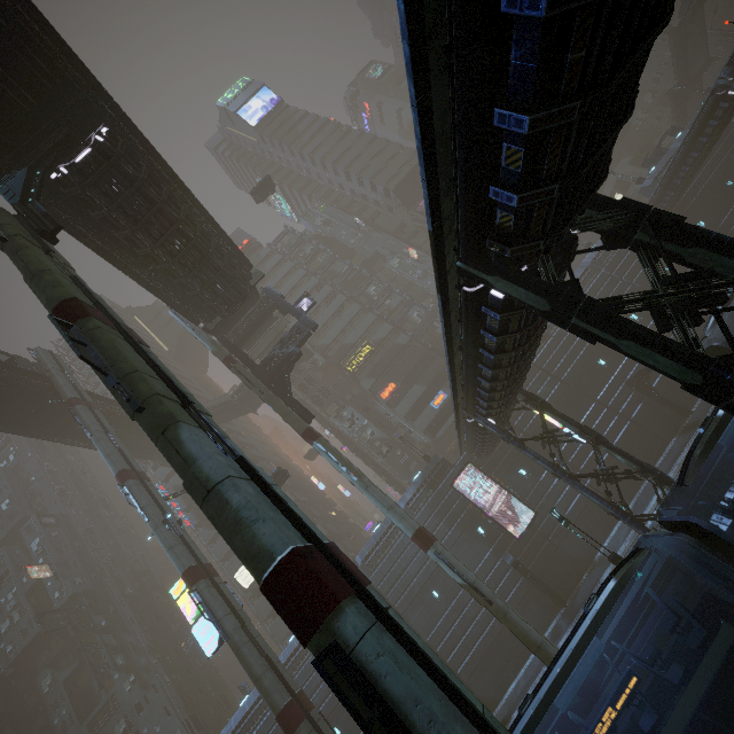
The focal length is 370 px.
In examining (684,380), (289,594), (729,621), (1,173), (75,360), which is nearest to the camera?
(289,594)

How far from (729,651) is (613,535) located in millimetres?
22555

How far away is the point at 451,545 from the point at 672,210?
128 feet

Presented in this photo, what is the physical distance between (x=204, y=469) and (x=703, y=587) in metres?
19.8

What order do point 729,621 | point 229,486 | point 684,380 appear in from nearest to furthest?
1. point 229,486
2. point 684,380
3. point 729,621

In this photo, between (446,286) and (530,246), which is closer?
(530,246)

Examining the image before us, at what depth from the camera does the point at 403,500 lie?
3325cm

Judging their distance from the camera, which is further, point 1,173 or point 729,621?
point 1,173

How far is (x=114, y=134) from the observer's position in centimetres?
1641

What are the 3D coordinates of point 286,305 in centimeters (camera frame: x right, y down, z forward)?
(-649, -492, 2945)

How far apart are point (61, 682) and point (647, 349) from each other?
242 ft

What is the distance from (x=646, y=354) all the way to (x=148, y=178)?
2086cm

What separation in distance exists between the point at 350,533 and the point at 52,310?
5009cm

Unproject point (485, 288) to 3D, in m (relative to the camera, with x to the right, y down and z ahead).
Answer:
(3.10, -2.05, 9.59)

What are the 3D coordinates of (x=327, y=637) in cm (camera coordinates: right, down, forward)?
(-56, 383, 521)

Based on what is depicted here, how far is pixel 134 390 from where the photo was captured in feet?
25.7

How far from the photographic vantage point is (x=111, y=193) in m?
16.5

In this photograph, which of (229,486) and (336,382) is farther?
(336,382)

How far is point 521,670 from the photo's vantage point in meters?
26.2

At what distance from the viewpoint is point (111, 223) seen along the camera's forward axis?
17594 mm

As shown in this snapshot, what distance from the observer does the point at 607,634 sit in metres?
17.8

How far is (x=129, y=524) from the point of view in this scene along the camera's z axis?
225ft

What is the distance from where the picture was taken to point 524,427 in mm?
32344
